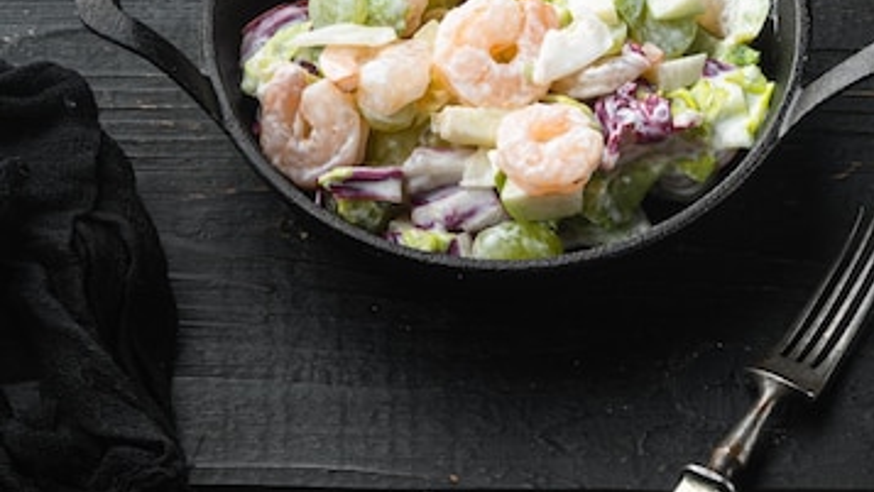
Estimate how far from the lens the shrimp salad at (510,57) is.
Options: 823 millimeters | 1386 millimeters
823 millimeters
